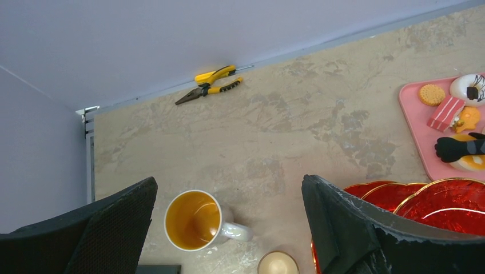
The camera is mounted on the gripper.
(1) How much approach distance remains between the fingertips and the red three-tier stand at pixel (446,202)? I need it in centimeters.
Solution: It's 2.7 cm.
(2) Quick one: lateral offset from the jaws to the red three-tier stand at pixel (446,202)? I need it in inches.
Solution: It comes to 7.6 in right.
